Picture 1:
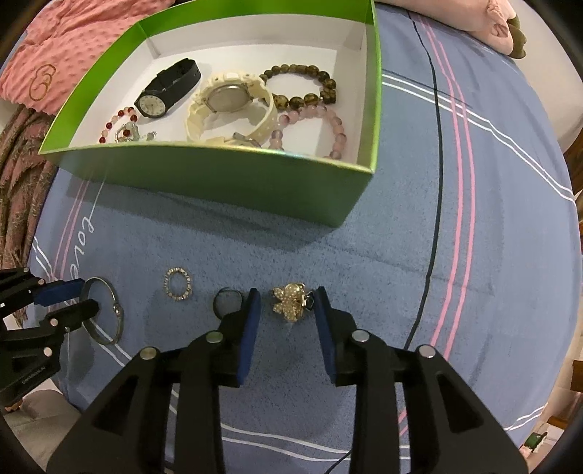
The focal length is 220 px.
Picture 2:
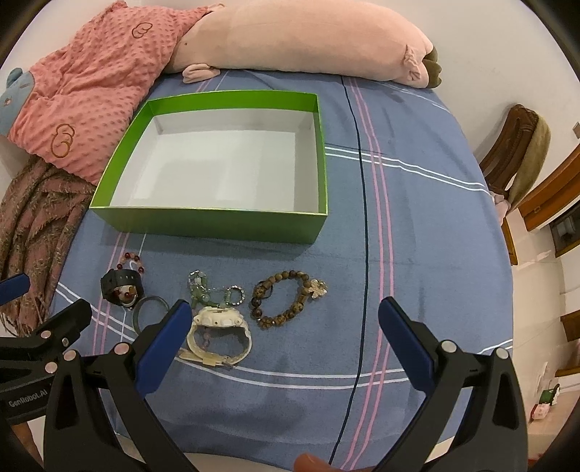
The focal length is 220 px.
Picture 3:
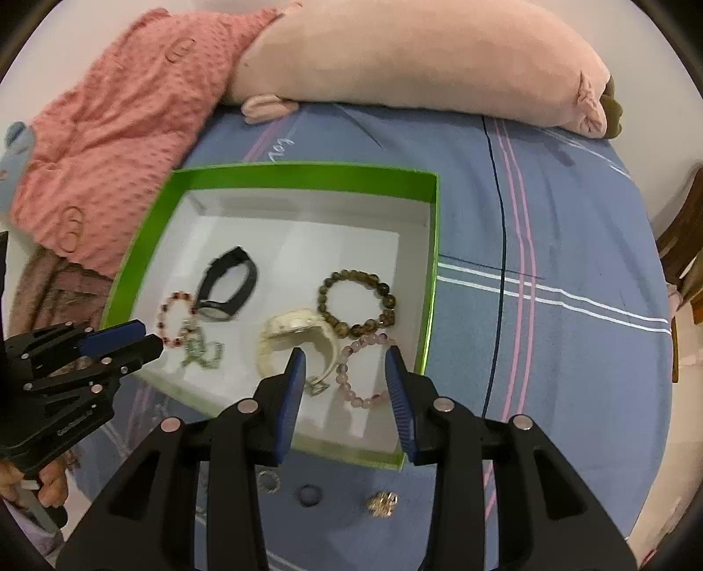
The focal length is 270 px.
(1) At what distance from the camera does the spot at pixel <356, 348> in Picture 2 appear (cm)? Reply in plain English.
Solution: I'd say 22.2 cm.
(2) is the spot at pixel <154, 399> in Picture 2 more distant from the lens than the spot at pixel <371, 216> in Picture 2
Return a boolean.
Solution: False
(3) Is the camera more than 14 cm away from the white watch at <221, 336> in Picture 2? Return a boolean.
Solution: True
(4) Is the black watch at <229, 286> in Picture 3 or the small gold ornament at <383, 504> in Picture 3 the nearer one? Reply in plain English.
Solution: The small gold ornament, it seems.
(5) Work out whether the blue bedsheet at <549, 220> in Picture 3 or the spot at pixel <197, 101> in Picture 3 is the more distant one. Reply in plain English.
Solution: I think the spot at pixel <197, 101> in Picture 3.
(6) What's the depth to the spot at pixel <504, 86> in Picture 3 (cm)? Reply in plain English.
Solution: I'd estimate 23.4 cm.
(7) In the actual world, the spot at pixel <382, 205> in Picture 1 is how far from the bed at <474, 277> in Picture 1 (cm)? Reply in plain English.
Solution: Straight line: 9.3 cm.
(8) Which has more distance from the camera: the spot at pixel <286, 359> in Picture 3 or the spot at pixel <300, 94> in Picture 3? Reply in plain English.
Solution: The spot at pixel <300, 94> in Picture 3, I'd say.
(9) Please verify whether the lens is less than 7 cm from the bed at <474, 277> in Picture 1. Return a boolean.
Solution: False
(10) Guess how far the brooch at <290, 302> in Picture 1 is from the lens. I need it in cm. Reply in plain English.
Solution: About 12.5 cm from the camera.
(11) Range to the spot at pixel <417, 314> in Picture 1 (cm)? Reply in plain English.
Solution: Roughly 12.3 cm.
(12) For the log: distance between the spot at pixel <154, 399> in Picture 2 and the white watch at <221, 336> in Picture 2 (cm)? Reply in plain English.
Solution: That's roughly 12.8 cm.
